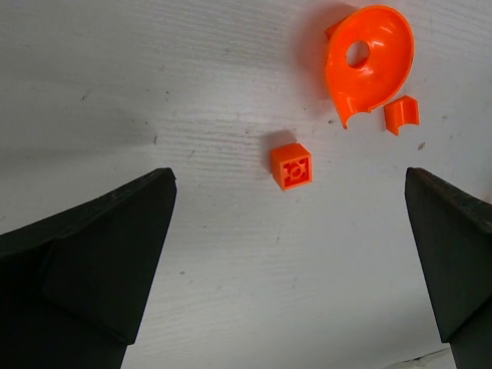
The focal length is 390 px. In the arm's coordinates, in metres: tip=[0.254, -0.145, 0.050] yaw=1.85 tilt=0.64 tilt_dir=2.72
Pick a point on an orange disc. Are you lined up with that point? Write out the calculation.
Orange disc: at (363, 85)
Spot straight below the gripper: (251, 137)
Offset right in the image: about 0.050 m
Offset up in the image: about 0.023 m
Image right, in the arm's axes = (cos(yaw), sin(yaw)) = (cos(1.85), sin(1.85)) = (-0.276, 0.961)
Image up, in the arm's axes = (-sin(yaw), cos(yaw)) = (-0.961, -0.276)
Move = offset right * image right + offset up * image up = 0.050 * (-0.276, 0.961) + 0.023 * (-0.961, -0.276) = (-0.036, 0.042) m
Target = tip + move = (0.254, -0.145) + (-0.036, 0.042) = (0.218, -0.103) m
Distance to move = sqrt((-0.036)^2 + 0.042^2) = 0.055 m
Lined up (within 0.02 m)? 0.055 >= 0.02, so no
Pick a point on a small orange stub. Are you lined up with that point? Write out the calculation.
Small orange stub: at (292, 165)
Spot straight below the gripper: (251, 137)
Offset right in the image: about 0.016 m
Offset up in the image: about -0.013 m
Image right, in the arm's axes = (cos(yaw), sin(yaw)) = (cos(1.85), sin(1.85)) = (-0.276, 0.961)
Image up, in the arm's axes = (-sin(yaw), cos(yaw)) = (-0.961, -0.276)
Move = offset right * image right + offset up * image up = 0.016 * (-0.276, 0.961) + (-0.013) * (-0.961, -0.276) = (0.008, 0.019) m
Target = tip + move = (0.254, -0.145) + (0.008, 0.019) = (0.262, -0.126) m
Distance to move = sqrt(0.008^2 + 0.019^2) = 0.021 m
Lined up (within 0.02 m)? 0.021 >= 0.02, so no
